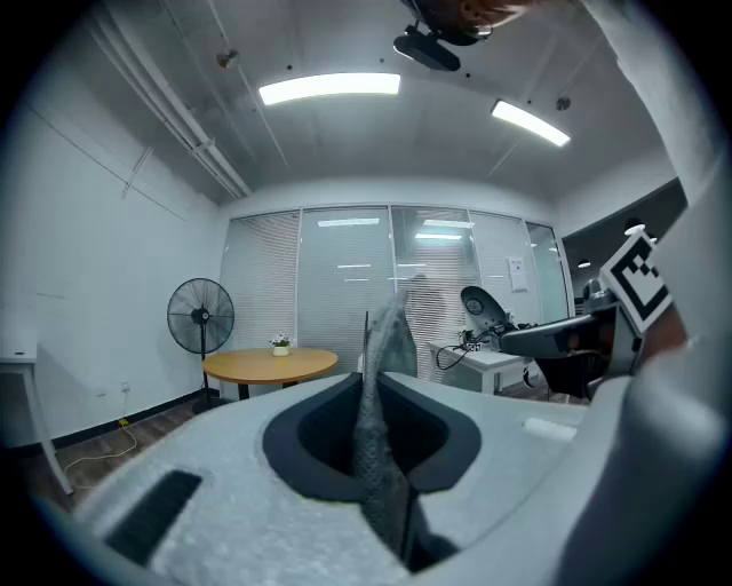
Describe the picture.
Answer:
A fisheye view over a pale gripper shows an office-like room with a black standing fan, a round wooden table, white desks, glass partitions with blinds, and a black-and-white square marker on the right.
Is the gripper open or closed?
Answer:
The gripper looks closed.
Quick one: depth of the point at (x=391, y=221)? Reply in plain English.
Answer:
It's 6.6 ft away.
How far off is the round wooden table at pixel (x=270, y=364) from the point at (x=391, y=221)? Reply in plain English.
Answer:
Around 6.3 ft, point to point.
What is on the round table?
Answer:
A small potted plant
